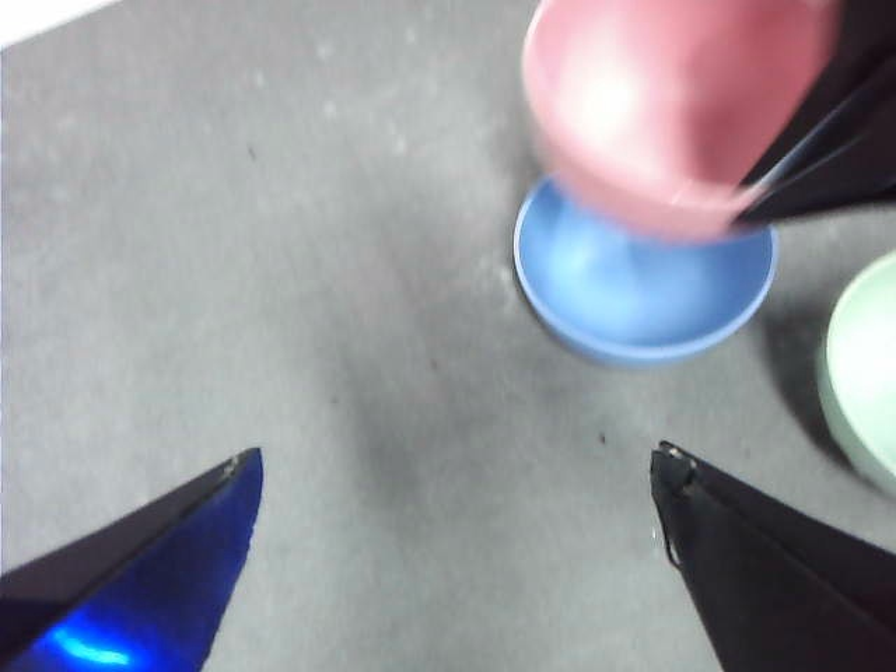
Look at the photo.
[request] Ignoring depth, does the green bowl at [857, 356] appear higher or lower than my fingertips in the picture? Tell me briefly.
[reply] The green bowl at [857, 356] is higher in the picture.
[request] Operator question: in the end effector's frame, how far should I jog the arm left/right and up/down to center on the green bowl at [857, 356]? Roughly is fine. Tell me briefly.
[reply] Move the gripper 24 cm right and 8 cm down.
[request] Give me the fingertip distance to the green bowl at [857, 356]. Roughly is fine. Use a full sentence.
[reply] The Euclidean distance from the gripper fingertips to the green bowl at [857, 356] is 35 cm.
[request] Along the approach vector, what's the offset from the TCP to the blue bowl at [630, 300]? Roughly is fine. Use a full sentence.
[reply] Measured along the approach axis, the fingertips are short of the blue bowl at [630, 300] by 30 cm.
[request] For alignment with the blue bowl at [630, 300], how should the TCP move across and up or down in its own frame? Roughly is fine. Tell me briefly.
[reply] It's 12 cm right and 6 cm down.
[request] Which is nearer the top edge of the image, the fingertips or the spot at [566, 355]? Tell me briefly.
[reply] The spot at [566, 355] is nearer the top of the image than the fingertips.
